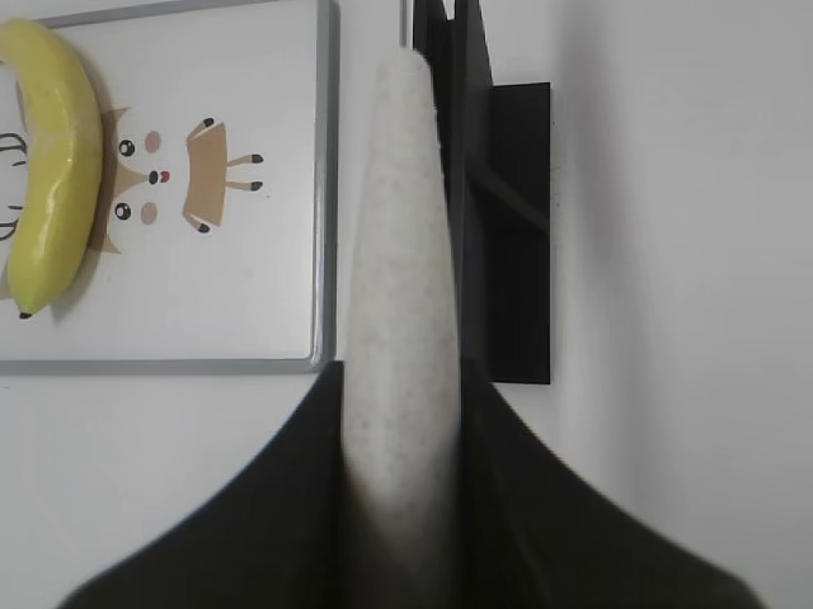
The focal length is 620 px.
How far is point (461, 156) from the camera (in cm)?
20.7
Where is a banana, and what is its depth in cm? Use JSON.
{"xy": [64, 117], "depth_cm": 34.6}
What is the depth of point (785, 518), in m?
0.283
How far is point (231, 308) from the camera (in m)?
0.345
